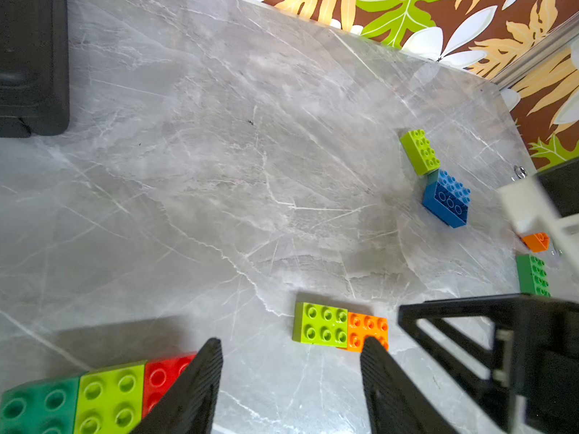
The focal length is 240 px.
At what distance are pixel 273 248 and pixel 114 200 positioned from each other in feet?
0.47

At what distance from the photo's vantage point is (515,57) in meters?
0.58

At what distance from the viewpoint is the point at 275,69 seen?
0.33 m

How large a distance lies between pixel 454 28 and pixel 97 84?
0.62 metres

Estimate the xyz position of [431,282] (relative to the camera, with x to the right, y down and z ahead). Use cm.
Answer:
(18.6, 8.0, 31.7)

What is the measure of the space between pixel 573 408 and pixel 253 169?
264 millimetres

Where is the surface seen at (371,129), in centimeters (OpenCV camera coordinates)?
(12.4, -12.4, 36.6)

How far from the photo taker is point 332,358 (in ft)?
0.78

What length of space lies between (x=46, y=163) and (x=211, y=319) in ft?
0.59

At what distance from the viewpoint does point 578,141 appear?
523 mm

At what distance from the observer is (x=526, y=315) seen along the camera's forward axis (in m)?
0.12

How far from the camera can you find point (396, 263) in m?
0.30

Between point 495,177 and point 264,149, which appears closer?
point 264,149

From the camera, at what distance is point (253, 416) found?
0.653ft

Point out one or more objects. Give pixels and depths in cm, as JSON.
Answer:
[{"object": "dark green brick", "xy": [533, 276], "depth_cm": 37.7}]

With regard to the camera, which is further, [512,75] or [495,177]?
[512,75]

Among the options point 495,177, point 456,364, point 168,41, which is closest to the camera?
point 456,364

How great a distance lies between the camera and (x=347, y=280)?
0.27 m
